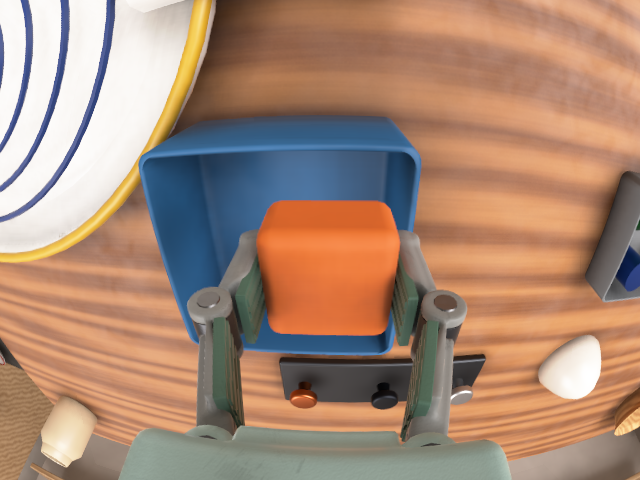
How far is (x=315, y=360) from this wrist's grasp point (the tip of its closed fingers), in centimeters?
27.4

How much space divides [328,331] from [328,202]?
5.1 centimetres

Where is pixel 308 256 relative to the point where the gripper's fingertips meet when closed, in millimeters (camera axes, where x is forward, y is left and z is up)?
(-26, 7, 7)

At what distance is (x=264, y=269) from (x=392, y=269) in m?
0.045

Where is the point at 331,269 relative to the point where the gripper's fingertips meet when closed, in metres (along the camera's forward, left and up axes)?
(-0.023, 0.000, 0.003)

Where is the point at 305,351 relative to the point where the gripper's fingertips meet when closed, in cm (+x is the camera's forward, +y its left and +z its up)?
(10.8, 1.5, -7.2)

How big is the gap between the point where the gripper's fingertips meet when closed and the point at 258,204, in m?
0.155

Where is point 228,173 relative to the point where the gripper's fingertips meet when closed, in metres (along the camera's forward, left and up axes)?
(0.124, 0.078, 0.067)

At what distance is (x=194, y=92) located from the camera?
0.758 feet

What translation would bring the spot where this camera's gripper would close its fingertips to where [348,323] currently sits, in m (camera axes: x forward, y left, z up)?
(-0.010, -0.007, -0.020)

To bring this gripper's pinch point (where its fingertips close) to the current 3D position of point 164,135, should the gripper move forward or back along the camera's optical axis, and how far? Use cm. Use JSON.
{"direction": "forward", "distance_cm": 5.9}

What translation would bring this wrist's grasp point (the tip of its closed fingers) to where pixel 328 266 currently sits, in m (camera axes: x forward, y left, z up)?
(-0.024, 0.001, 0.004)

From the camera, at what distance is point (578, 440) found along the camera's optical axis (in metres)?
0.585

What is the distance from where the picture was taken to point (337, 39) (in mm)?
208

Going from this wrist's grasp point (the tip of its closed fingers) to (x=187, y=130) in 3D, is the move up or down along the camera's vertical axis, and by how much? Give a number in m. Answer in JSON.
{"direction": "up", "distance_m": 0.089}

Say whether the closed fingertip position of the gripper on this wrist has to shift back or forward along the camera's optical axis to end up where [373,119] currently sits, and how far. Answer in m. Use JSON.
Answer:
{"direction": "forward", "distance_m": 0.084}

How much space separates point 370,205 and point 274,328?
62 mm

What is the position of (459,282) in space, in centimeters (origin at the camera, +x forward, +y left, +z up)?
(31.4, -14.1, -4.3)

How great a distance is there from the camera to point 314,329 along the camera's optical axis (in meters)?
0.128

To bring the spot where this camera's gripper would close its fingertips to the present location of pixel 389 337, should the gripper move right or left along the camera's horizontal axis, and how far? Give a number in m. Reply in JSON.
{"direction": "right", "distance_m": 0.047}
